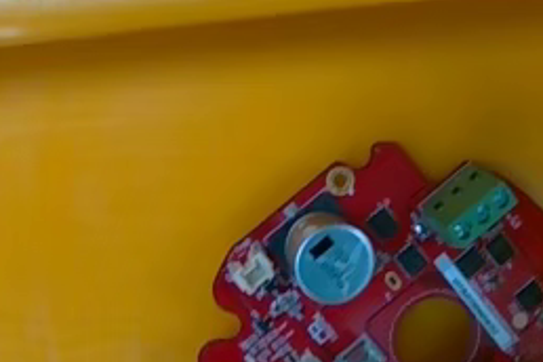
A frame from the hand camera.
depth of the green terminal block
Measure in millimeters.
171 mm.

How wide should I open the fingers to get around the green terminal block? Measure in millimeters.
17 mm.

